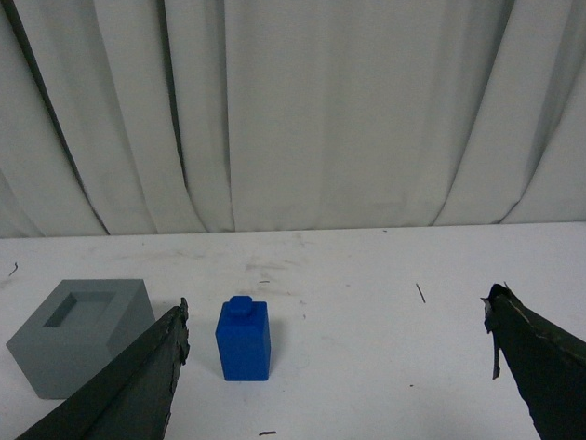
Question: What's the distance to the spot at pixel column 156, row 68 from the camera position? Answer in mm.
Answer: It's 461 mm away.

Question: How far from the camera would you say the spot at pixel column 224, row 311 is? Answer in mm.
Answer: Approximately 359 mm.

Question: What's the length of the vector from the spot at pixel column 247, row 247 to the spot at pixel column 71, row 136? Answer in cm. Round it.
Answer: 29 cm or so.

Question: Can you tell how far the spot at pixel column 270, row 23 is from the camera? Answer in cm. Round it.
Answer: I'd say 44 cm.

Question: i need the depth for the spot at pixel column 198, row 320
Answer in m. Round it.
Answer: 0.45 m from the camera.

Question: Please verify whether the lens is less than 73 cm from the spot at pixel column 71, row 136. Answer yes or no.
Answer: Yes

